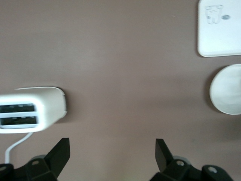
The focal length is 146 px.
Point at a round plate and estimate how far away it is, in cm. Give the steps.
Position in the image: (227, 94)
Edge pixels: (225, 67), (225, 113)
Span in the image = 113 − 67 = 46 px
Actual span ≈ 18.3 cm
Distance from the camera = focal length × actual span ÷ span in the image = 146 × 18.3 ÷ 46 = 58.1 cm
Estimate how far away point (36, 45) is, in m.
0.576
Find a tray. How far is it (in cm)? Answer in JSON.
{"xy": [218, 34], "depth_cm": 54.9}
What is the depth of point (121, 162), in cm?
65.2
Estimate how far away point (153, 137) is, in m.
0.629
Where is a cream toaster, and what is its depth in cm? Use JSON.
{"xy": [34, 109], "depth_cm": 48.1}
